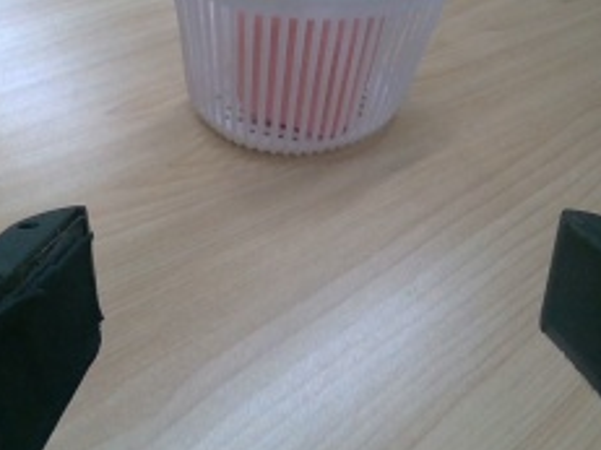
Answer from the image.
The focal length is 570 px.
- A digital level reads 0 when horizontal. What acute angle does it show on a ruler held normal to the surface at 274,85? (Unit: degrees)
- 2°
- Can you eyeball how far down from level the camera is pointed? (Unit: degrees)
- 49°
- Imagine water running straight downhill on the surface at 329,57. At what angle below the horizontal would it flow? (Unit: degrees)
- 87°
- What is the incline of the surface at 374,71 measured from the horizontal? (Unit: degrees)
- 88°
